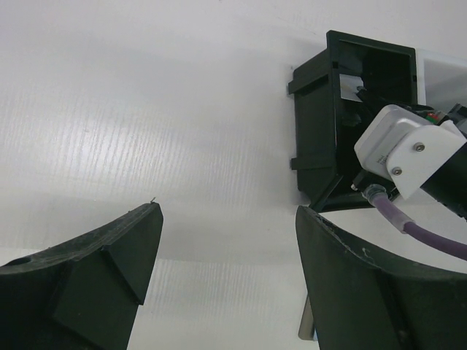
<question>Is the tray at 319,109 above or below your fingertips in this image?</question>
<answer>Above.</answer>
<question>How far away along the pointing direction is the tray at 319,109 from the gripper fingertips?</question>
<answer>160 millimetres.</answer>
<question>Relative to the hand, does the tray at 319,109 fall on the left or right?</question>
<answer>Right.</answer>
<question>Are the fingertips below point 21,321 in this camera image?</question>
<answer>No.</answer>
